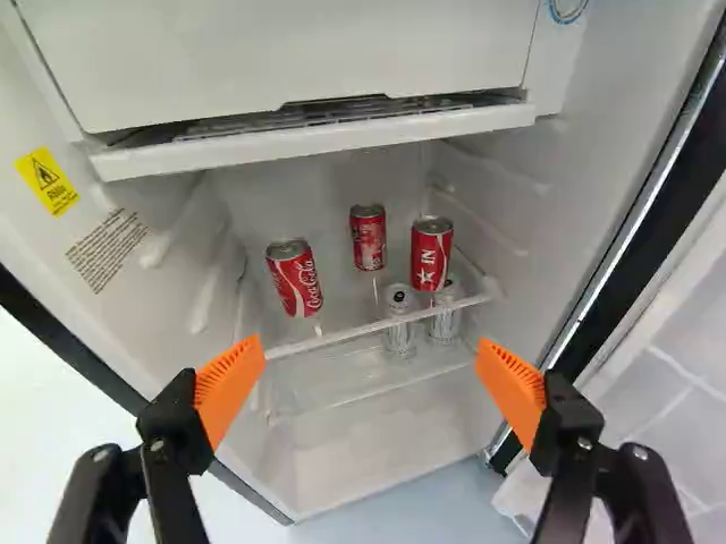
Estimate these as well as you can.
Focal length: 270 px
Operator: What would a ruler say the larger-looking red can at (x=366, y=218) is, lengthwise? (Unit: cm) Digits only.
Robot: 10.6
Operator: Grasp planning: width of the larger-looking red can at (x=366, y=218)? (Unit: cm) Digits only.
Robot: 5.2
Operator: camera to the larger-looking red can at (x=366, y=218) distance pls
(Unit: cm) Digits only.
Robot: 40.5
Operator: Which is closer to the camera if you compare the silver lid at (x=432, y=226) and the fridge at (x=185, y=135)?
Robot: fridge
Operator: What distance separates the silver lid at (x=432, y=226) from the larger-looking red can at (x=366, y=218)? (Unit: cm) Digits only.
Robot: 10.0
